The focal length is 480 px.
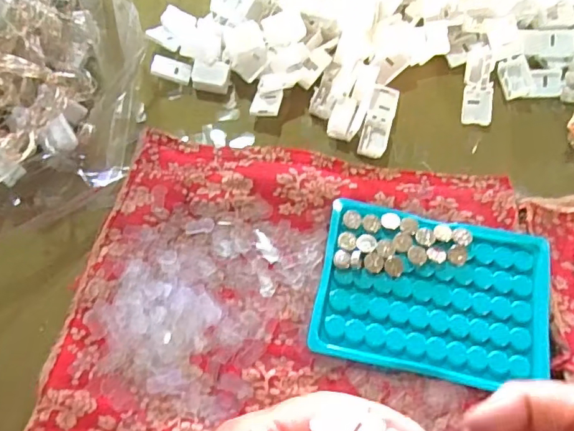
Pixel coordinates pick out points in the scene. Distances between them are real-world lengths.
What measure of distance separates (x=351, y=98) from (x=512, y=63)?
122 millimetres

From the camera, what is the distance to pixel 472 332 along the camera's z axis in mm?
277

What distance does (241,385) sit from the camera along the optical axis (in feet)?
0.878

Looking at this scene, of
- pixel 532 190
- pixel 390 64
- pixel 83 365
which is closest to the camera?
pixel 83 365

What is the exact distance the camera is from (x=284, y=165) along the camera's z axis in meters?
0.312

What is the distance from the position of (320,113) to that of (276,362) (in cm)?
16.9

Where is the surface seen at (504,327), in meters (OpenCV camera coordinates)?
(0.125, 0.064, 0.278)

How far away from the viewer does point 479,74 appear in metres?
0.351

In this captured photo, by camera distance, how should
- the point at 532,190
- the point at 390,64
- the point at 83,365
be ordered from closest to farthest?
the point at 83,365
the point at 532,190
the point at 390,64

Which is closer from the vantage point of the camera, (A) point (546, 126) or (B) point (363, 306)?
(B) point (363, 306)

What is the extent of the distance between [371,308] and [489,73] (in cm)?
19.6

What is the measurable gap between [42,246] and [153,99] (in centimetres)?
12.5

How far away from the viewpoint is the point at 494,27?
1.138 feet

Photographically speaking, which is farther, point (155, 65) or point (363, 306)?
point (155, 65)

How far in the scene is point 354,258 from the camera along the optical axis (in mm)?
286

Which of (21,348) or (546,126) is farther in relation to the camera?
(546,126)

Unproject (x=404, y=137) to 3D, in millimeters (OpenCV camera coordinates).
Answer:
(81, -54, 336)

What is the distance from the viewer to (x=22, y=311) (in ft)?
0.940

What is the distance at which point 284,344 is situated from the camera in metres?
0.275

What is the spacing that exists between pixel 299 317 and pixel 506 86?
0.737 feet

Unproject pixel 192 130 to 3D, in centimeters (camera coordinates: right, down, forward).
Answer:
(-6.5, -5.9, 33.4)

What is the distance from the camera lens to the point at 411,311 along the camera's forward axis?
28.1 cm

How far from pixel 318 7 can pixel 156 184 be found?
0.172 metres
